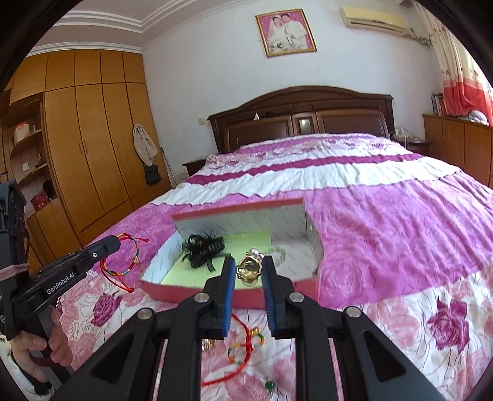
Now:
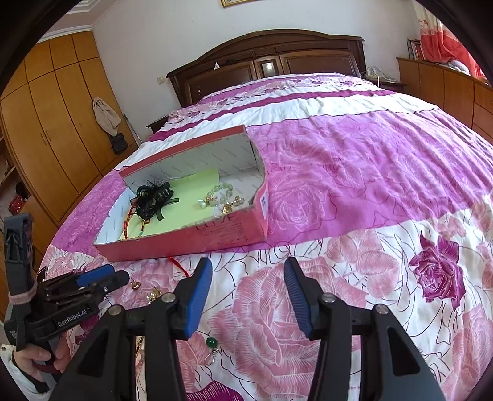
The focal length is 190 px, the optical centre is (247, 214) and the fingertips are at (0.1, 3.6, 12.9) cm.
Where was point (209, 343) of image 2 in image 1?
[268, 386]
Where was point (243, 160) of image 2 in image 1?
[295, 228]
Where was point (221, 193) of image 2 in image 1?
[275, 257]
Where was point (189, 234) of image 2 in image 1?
[249, 293]
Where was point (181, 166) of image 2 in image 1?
[236, 223]
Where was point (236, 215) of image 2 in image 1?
[301, 283]
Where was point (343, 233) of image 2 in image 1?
[379, 300]
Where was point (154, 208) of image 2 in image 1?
[204, 258]
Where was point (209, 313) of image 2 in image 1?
[268, 361]
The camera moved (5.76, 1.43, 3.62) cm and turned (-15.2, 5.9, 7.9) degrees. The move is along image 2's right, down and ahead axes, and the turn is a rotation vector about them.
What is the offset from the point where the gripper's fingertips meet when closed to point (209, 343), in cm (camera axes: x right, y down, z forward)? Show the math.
In image 1: (268, 386)
Lens distortion: too large to triangulate
Depth by eye ~ 13.3 cm
Right of the camera ~ -3.2 cm
Down from the camera ~ 11.1 cm
Offset = (right, down, depth) - fingertips = (-3.2, 11.1, 13.3) - (0.1, 3.6, 12.9) = (-3.3, 7.5, 0.4) cm
Would closing now pinch that exact spot? no
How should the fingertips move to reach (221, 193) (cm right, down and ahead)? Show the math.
In image 1: (275, 257)
Lens distortion: small
Corrected for the turn = (275, 257) rotated by (15.2, -5.9, -7.9) degrees = (257, 203)
Parallax in x = 257 - 221 = 36 px
Pixels from centre = 257 - 247 = 10 px
Depth = (focal length * move right - pixels from centre * move ahead) / parallax = (190 * 5.76 - 10 * 3.62) / 36 = (1094.4 - 36.2) / 36 = 1058.2 / 36 = 29.4 cm
Right of the camera = (x - centre x) * depth / focal length = (221 - 247) * 29.4 / 190 = -4.0 cm
Down from the camera = (y - centre y) * depth / focal length = (193 - 214) * 29.4 / 190 = -3.2 cm
Offset = (right, down, depth) - fingertips = (-4.0, -3.2, 29.4) - (0.1, 3.6, 12.9) = (-4.1, -6.8, 16.5) cm
Would closing now pinch that exact spot? no
